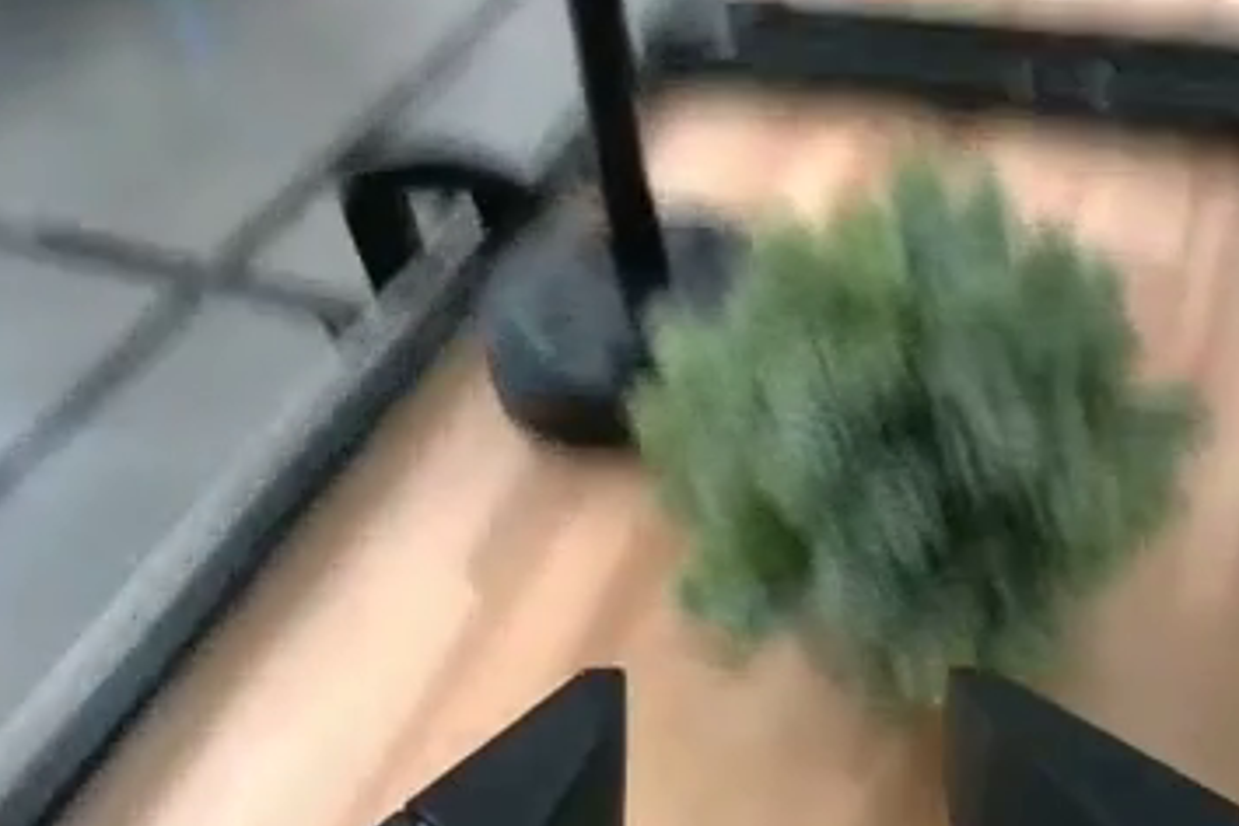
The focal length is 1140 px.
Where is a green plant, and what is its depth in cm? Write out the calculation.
Location: (908, 467)
Edges: (720, 636), (1069, 234)
Apparent size = √((1069 − 720)² + (636 − 234)²) = 532 px
Physical size ≈ 13.3 cm
Depth = focal length × physical size ÷ apparent size = 1140 × 13.3 ÷ 532 = 28.5 cm
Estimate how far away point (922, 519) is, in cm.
26.0
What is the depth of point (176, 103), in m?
2.487
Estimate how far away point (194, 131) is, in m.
2.401
